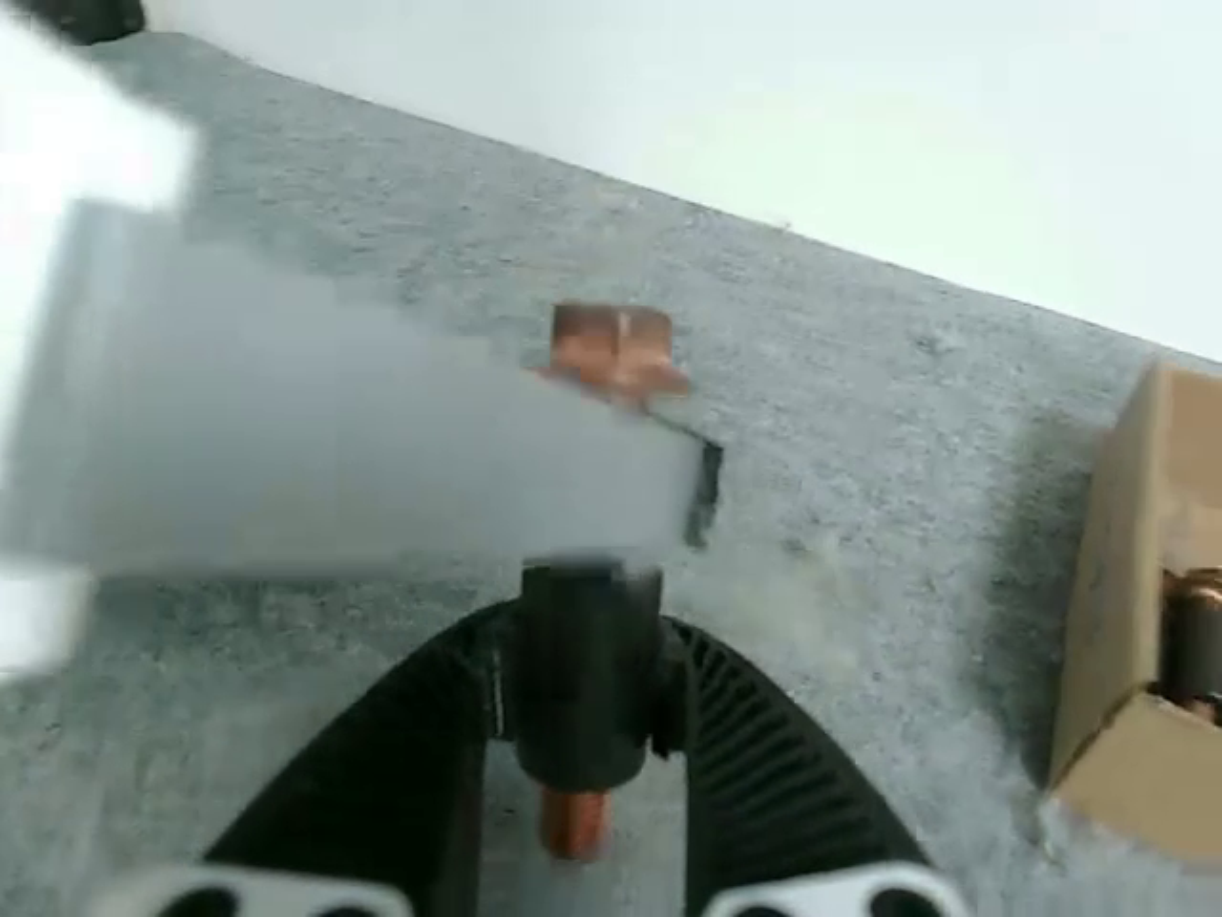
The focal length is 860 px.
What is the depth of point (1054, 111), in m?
0.380
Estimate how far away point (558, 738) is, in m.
0.113
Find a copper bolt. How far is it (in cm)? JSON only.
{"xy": [611, 346], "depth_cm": 9.6}
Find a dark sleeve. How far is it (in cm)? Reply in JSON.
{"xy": [583, 631], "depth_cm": 11.0}
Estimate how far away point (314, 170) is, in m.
0.525
